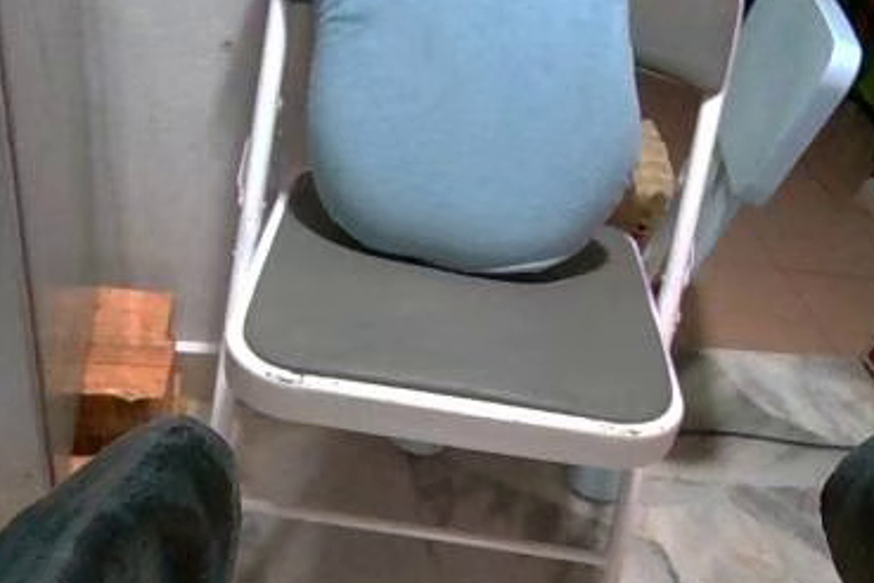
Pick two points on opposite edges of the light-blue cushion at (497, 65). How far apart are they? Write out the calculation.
Real size ≈ 28.1 cm
Edge pixels: (313, 65), (631, 65)
Size in pixels = 631 − 313 = 318 px
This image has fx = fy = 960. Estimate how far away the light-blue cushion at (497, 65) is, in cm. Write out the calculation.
Distance = focal length × real size / size in pixels = 960 × 28.1 / 318 = 84.8 cm
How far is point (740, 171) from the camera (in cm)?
103.3
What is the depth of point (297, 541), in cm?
113.4
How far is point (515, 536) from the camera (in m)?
1.216
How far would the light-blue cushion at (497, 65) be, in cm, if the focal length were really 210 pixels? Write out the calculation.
Distance = focal length × real size / size in pixels = 210 × 28.1 / 318 = 18.6 cm
